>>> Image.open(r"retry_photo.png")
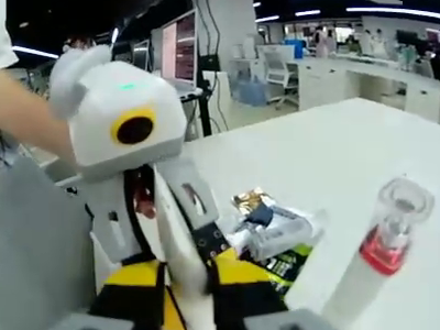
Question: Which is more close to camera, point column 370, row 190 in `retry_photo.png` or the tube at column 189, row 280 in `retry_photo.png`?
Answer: The tube at column 189, row 280 in `retry_photo.png`.

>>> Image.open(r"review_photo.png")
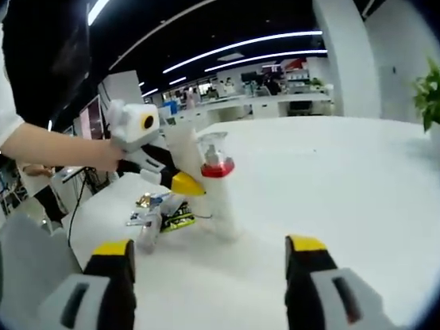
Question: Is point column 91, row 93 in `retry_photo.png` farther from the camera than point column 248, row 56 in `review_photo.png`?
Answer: No.

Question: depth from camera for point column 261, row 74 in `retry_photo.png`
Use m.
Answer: Roughly 3.480 m.

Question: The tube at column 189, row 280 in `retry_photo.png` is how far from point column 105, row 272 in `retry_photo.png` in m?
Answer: Roughly 0.234 m.

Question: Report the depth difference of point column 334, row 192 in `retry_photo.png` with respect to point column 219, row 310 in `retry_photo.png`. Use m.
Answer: Roughly 0.310 m.

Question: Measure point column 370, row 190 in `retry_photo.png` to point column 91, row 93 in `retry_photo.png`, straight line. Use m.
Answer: Roughly 0.450 m.

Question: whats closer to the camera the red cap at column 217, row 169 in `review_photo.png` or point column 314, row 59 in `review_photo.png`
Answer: The red cap at column 217, row 169 in `review_photo.png`.

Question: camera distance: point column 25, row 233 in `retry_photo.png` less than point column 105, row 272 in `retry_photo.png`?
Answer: Yes.

